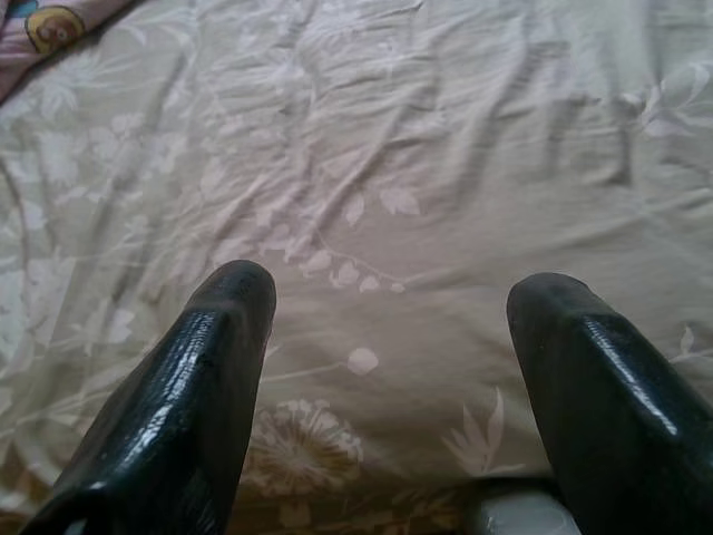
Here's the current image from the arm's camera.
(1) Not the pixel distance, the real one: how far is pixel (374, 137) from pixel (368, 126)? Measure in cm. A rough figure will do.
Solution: About 2 cm apart.
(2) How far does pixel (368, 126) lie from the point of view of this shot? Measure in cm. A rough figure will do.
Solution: About 45 cm.
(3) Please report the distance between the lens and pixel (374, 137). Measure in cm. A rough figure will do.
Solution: 44 cm.
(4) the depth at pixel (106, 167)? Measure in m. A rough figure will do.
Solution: Pixel (106, 167) sits about 0.47 m away.
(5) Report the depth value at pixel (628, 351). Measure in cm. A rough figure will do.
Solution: About 6 cm from the camera.
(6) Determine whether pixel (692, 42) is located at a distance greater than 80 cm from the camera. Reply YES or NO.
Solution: NO
